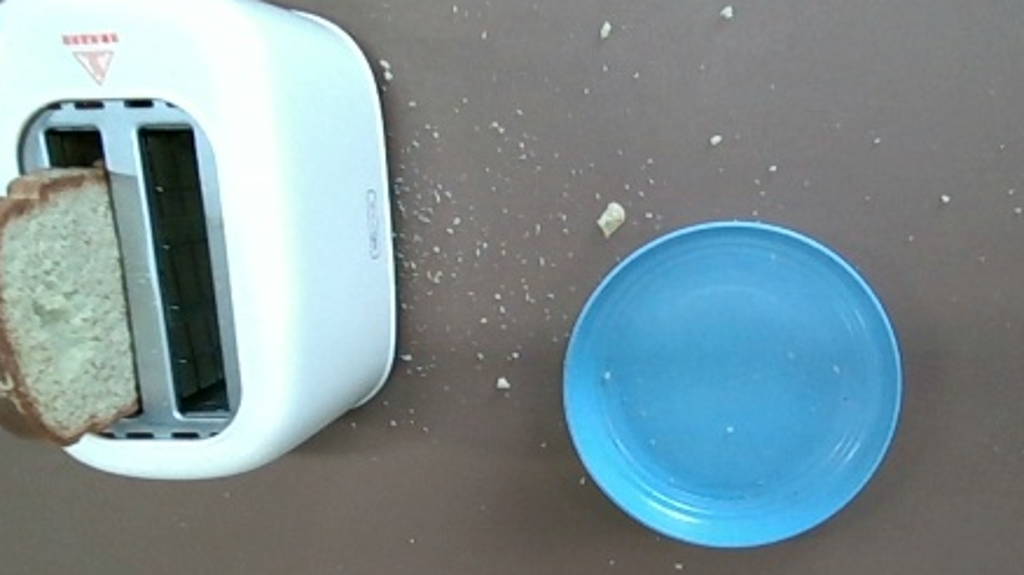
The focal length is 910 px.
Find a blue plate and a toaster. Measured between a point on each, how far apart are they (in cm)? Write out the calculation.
Blue plate: pixel (730, 377), depth ≈ 55.1 cm
Toaster: pixel (227, 108), depth ≈ 37.7 cm
Gap in the image plane ≈ 25.5 cm
Depth gap = 55.1 − 37.7 = 17.4 cm
Distance = √(gap in the image plane² + depth gap²) = √(25.5² + 17.4²) = 30.9 cm
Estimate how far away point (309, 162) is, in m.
0.42
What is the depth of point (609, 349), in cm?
54.7
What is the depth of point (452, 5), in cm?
51.1
